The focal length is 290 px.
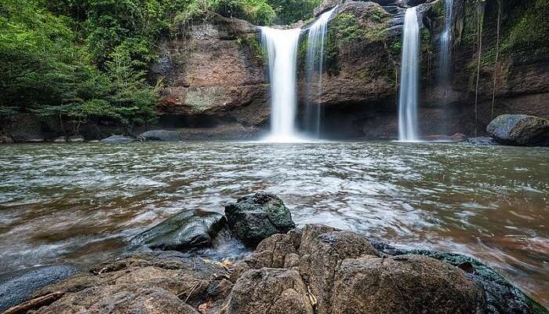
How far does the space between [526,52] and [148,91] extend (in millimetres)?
17618

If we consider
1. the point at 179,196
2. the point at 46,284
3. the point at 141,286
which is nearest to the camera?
the point at 141,286

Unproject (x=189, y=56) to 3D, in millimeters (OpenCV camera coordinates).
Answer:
(-4900, -5758, 16562)

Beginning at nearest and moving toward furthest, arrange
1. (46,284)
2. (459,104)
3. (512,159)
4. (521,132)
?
(46,284) < (512,159) < (521,132) < (459,104)

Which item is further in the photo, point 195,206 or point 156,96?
point 156,96

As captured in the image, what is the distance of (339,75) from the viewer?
15898 millimetres

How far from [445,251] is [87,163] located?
6.91m

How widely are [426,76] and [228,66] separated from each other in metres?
10.7

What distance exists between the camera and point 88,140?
45.1 feet

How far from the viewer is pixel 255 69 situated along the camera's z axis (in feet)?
54.8

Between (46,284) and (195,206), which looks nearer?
(46,284)

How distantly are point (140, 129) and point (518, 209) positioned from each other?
16.6 m

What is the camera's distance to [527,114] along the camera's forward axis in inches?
508

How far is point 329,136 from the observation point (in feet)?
58.5

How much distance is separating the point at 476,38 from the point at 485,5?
1.36 metres

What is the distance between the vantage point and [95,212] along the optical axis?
3.11 metres

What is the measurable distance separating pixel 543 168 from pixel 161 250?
7.01 m

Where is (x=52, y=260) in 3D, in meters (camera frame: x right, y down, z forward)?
(-1.64, 0.76, 2.12)

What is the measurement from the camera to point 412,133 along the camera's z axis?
15.8m

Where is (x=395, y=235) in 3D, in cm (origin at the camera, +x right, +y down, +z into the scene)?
(107, 70, 255)

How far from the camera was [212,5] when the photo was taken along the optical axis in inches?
658

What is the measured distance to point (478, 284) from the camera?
1.25 m

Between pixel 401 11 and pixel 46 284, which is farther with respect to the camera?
pixel 401 11
